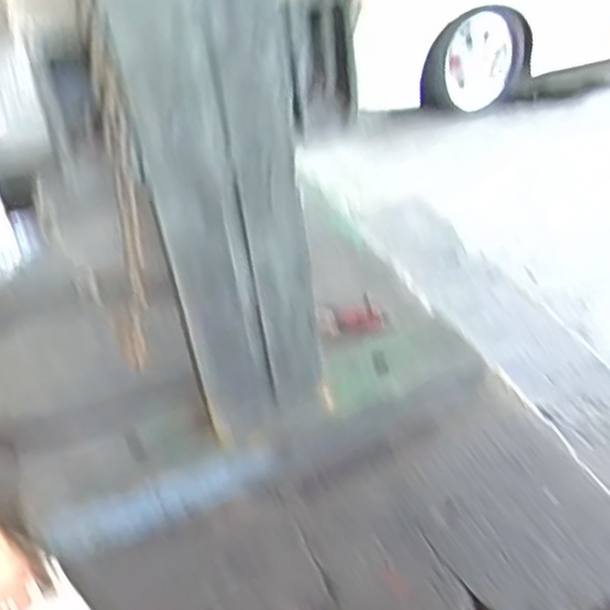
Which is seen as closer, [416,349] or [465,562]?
[465,562]

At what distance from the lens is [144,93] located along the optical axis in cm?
60.8

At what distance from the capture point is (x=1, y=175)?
4.933 ft

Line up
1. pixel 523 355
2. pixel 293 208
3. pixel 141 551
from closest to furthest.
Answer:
pixel 293 208 → pixel 141 551 → pixel 523 355

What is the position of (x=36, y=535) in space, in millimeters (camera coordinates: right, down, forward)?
(-292, 252, 806)

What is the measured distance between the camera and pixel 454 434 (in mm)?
890

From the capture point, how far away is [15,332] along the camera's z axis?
120.0 centimetres

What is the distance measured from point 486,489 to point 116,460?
0.434 meters

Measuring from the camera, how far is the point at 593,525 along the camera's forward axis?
767 millimetres

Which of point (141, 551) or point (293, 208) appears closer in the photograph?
point (293, 208)

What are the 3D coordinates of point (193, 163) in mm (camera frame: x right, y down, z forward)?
(-99, -126, 658)

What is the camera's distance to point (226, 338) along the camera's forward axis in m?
0.773

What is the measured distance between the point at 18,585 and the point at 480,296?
1.614 meters

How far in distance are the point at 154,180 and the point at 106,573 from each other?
1.449 ft

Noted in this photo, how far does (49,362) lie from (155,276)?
1.374 ft

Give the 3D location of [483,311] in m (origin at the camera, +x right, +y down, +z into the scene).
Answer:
(0.519, 0.019, 2.039)

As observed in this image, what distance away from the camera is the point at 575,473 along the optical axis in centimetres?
82.6

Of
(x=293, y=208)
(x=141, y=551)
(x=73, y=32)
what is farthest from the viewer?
(x=141, y=551)

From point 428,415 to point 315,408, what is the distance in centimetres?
15.2

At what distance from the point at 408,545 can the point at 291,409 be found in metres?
0.207

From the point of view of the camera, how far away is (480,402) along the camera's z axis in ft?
2.983

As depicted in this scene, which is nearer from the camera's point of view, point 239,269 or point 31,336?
point 239,269

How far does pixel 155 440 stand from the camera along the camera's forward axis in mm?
862
